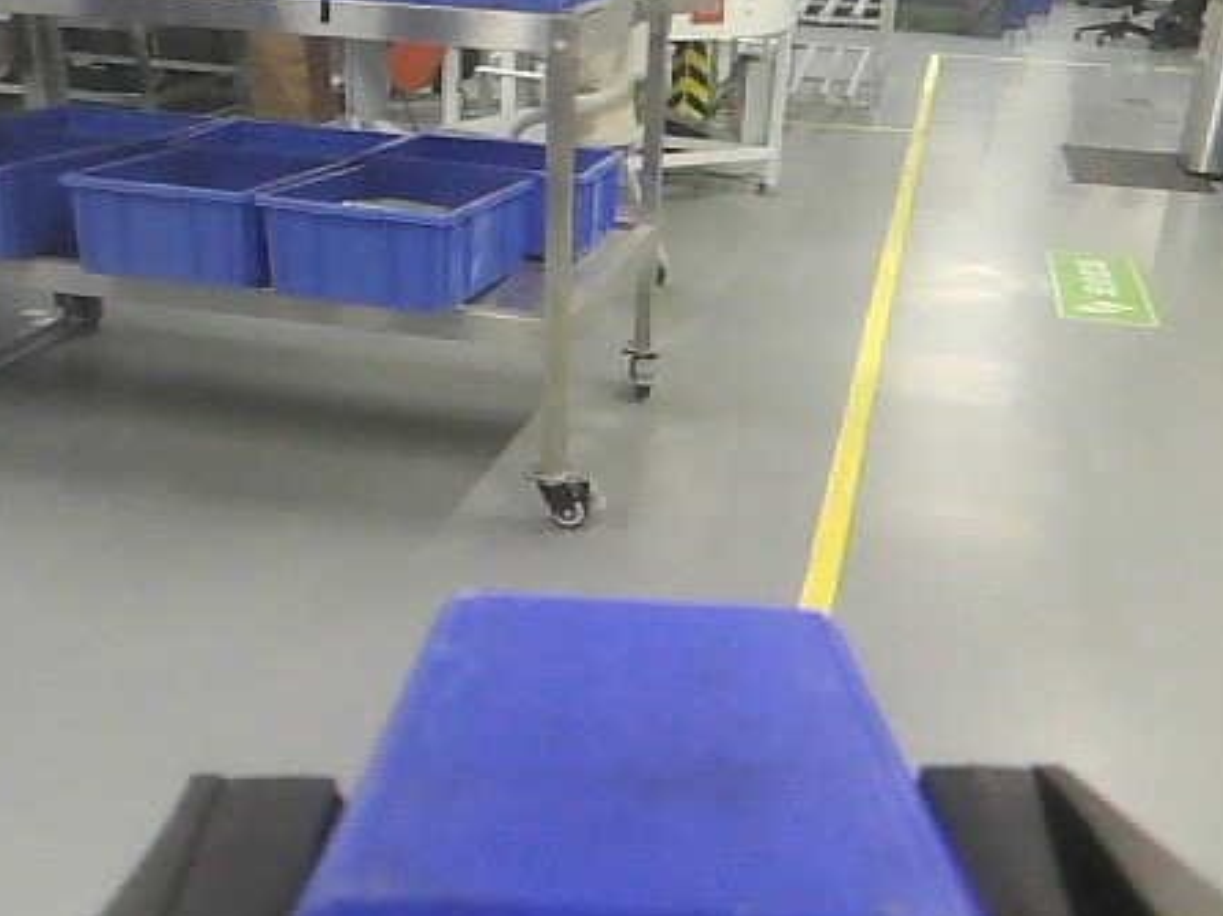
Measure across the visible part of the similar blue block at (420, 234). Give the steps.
True size ~ 46.6 cm
Endpoints: (268, 219), (524, 245)
Size in pixels = sqrt((524 - 268)**2 + (245 - 219)**2) = 257 px
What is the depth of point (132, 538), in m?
2.279
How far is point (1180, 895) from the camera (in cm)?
9.1
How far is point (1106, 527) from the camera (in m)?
2.482
